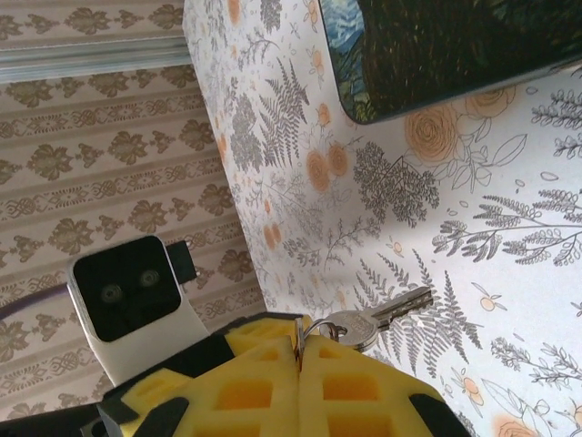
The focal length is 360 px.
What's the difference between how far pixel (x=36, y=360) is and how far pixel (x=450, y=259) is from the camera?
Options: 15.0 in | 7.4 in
15.0 in

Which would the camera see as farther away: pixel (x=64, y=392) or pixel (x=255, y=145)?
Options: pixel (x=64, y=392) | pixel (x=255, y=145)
pixel (x=64, y=392)

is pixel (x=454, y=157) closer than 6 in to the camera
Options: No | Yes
No

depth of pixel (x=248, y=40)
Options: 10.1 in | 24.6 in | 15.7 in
15.7 in

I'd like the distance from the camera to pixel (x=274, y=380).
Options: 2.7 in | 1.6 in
2.7 in

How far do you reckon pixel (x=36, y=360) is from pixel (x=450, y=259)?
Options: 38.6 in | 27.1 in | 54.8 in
27.1 in

